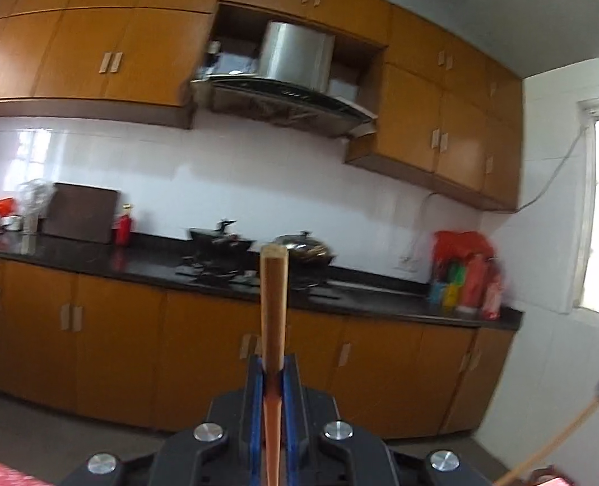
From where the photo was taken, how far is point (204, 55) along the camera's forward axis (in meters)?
1.467

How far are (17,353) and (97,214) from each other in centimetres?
82.6

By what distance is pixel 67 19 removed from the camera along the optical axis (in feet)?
3.854

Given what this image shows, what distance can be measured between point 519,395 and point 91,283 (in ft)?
7.375

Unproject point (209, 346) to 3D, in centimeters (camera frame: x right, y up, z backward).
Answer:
(-35.5, -41.1, -129.5)

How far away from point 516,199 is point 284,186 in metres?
1.484

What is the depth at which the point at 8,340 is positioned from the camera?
1.057 metres

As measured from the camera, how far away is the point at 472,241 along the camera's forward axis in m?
2.036

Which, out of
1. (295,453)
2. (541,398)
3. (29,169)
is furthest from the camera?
(29,169)

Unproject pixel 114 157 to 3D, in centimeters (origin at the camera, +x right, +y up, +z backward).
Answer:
(-99.2, 49.3, -165.1)

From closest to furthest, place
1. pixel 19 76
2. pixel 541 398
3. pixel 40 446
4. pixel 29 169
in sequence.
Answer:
1. pixel 40 446
2. pixel 19 76
3. pixel 541 398
4. pixel 29 169

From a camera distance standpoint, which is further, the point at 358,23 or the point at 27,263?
the point at 358,23

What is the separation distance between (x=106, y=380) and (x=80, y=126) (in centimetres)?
138.2

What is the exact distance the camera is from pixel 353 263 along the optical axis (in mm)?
2027

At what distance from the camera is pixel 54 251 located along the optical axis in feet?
4.099

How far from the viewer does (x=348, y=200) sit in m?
1.995

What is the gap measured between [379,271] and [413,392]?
0.772 meters

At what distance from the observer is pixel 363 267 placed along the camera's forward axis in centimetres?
204.5

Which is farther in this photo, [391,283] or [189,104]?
[391,283]

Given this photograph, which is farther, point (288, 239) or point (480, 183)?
point (480, 183)

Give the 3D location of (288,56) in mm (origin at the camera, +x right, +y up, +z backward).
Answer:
(-36, 928, -1534)

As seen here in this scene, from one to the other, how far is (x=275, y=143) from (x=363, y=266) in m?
0.881

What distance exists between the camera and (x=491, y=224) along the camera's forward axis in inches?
84.49
